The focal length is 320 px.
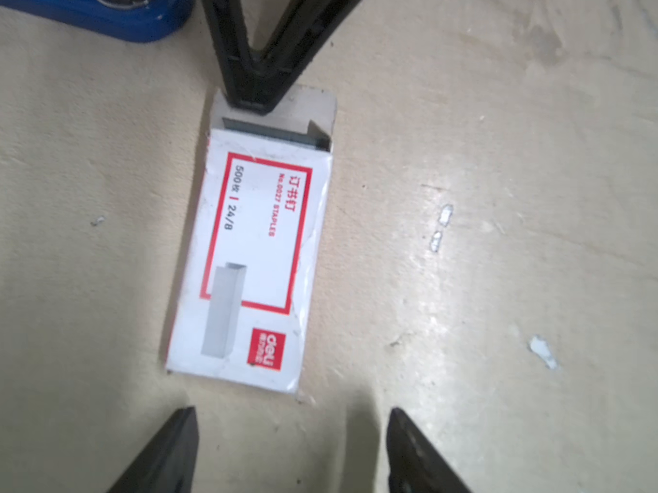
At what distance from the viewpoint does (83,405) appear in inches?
3.65

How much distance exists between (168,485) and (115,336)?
4.6 centimetres

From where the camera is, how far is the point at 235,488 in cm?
9.7

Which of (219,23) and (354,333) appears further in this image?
(354,333)

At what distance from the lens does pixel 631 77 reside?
137 mm

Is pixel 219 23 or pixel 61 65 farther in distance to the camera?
pixel 61 65

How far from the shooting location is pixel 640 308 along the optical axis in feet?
0.410

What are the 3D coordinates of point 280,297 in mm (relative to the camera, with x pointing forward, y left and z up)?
(99, 16, -15)

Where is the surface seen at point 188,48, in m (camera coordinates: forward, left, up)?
(0.113, 0.052, 0.068)

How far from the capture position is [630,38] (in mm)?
140

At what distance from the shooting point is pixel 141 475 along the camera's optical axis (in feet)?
0.211

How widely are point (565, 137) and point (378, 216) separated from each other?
0.247ft

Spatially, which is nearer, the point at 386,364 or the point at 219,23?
the point at 219,23

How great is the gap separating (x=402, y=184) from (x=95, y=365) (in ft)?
0.381

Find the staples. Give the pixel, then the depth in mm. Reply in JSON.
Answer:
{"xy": [275, 138], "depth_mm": 113}

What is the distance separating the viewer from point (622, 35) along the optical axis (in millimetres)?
139

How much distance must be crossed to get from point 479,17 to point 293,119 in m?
0.082

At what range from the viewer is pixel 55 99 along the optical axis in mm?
103
